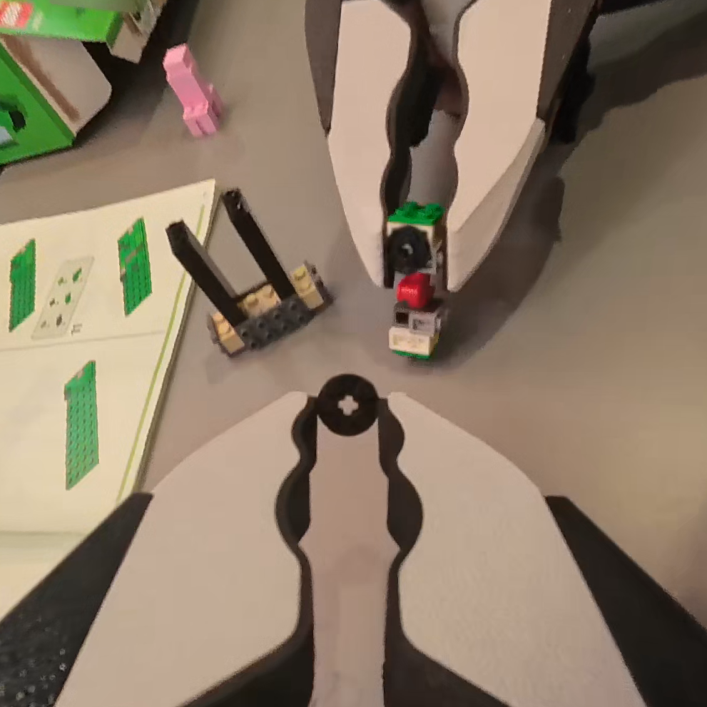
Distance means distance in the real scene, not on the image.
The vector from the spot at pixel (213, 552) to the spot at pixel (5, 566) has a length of 19.0 cm.
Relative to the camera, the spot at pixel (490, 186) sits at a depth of 19.1 cm.
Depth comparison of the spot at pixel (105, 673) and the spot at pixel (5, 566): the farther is the spot at pixel (5, 566).
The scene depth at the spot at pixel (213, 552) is 8.0 cm.
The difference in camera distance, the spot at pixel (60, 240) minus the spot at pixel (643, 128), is 9.2 cm.
